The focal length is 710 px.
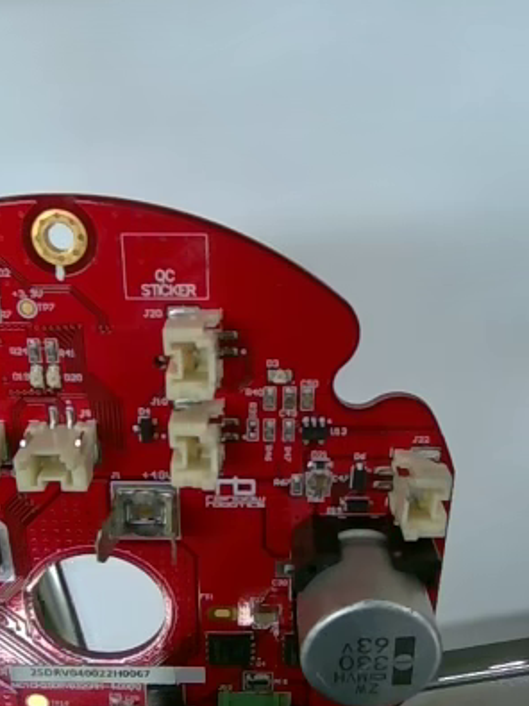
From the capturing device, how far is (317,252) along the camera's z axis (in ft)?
0.548

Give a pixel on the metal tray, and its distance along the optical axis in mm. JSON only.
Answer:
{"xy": [381, 72], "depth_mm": 156}

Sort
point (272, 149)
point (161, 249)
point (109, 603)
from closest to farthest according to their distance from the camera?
1. point (161, 249)
2. point (272, 149)
3. point (109, 603)

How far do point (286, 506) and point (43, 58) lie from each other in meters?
0.112

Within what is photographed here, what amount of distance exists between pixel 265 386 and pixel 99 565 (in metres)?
0.123

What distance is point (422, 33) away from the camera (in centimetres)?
15.4

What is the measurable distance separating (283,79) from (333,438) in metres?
0.094

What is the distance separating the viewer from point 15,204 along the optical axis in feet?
0.269

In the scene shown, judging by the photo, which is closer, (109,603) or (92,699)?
(92,699)

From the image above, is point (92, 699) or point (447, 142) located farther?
point (447, 142)

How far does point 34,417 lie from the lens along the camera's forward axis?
9.0cm

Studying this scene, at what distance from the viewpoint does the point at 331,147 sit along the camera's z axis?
160 mm

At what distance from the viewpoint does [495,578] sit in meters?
0.201

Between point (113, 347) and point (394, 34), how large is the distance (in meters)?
0.105

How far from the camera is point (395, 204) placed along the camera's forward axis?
0.541 feet

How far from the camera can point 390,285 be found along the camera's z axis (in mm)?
171

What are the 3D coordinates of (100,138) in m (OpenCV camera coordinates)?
(-0.036, -0.047, 0.157)

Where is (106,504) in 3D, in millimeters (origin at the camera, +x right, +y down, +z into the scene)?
(-21, 21, 94)

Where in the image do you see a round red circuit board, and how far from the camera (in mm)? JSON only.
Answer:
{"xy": [129, 465], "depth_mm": 92}
